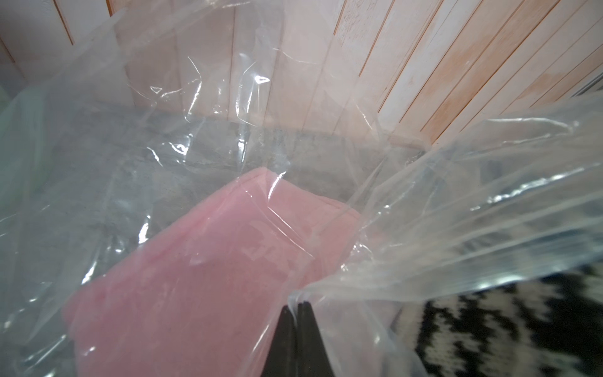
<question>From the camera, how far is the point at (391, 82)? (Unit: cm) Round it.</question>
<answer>37</answer>
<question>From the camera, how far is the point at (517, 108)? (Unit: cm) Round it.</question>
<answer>47</answer>
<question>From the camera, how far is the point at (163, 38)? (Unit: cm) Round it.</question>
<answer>27</answer>
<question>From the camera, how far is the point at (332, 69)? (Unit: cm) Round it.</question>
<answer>34</answer>
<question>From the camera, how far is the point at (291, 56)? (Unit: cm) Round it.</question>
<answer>31</answer>
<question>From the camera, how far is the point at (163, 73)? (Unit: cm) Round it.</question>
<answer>29</answer>
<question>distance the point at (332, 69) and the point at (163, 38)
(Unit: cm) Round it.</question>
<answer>24</answer>
